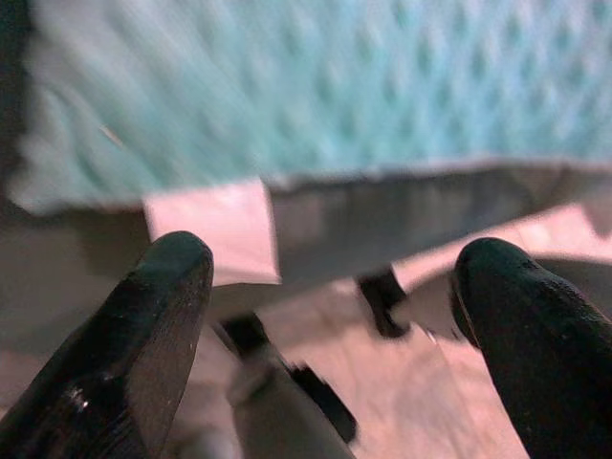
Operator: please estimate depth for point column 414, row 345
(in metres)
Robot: 0.777 m.
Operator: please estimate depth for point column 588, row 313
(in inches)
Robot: 2.7 in.
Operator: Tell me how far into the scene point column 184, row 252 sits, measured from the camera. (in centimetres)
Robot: 8.8 cm.
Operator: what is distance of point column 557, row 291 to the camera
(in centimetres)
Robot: 7.4 cm.
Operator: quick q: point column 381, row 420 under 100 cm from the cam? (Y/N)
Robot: Y.
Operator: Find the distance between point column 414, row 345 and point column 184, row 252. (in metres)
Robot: 0.764 m.
